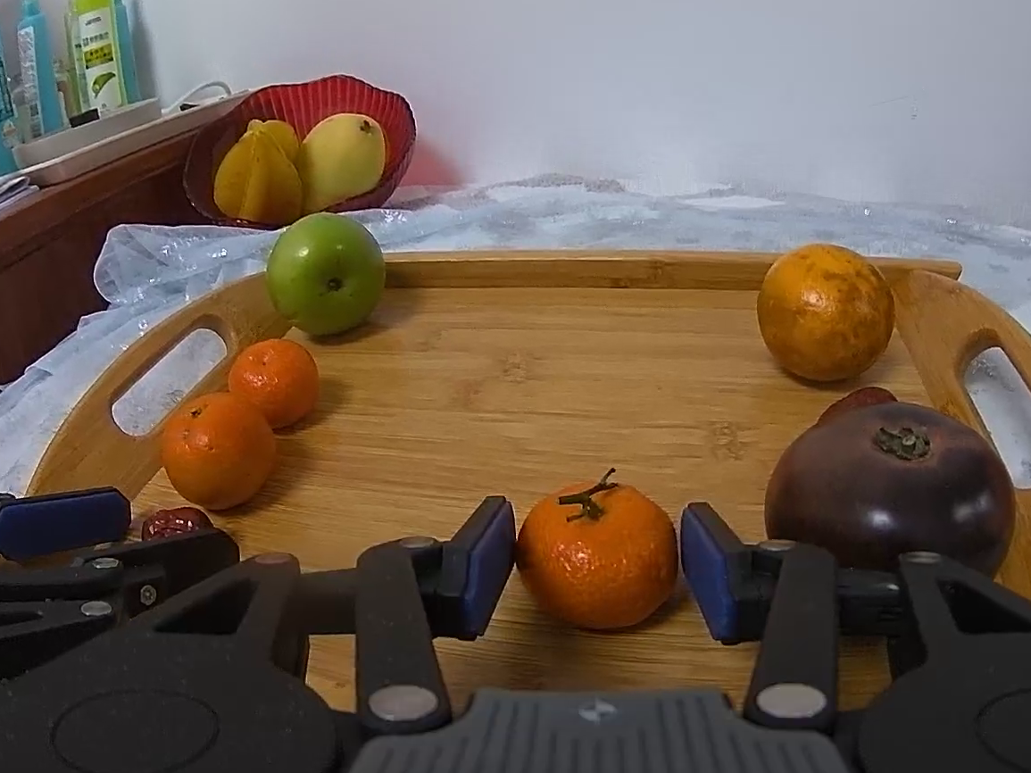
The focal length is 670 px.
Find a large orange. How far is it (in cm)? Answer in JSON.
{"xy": [823, 303], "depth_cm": 22.6}
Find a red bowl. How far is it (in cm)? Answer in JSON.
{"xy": [303, 106], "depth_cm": 59.0}
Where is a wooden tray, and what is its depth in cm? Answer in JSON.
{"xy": [516, 376], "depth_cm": 26.7}
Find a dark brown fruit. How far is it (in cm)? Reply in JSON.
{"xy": [873, 485], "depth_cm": 13.9}
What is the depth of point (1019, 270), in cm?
37.7
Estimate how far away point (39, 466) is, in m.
0.180
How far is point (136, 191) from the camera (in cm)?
46.9
